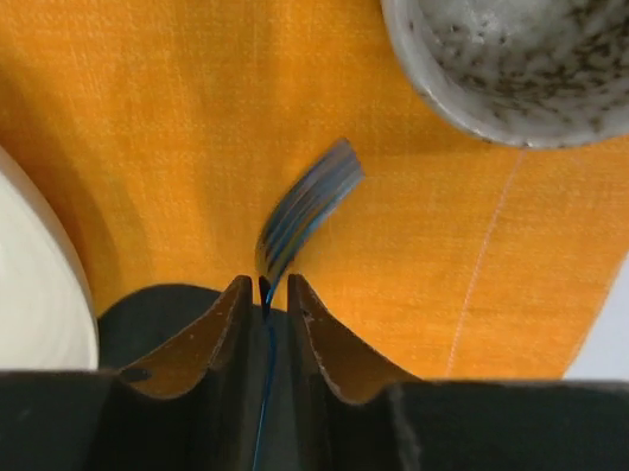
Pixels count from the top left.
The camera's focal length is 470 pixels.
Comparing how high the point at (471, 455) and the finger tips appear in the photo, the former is lower.
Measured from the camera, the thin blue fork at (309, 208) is 146 mm away.
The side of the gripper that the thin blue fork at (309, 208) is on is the right.
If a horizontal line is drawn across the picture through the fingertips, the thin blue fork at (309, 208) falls above it.
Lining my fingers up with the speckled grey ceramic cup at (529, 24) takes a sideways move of 67 mm to the right.
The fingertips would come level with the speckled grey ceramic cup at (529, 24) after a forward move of 31 mm.
